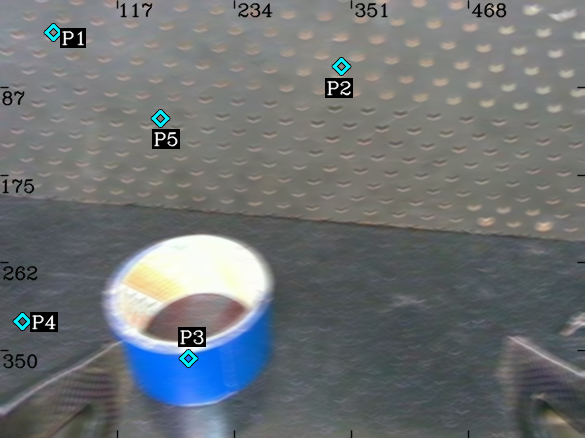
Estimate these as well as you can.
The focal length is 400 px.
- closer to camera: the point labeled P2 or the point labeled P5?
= point labeled P2
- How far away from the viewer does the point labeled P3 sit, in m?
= 0.204
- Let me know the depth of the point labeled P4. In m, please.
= 0.282
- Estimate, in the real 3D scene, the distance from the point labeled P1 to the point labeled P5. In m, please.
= 0.097
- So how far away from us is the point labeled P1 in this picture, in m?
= 0.316
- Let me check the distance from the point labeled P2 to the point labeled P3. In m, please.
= 0.224
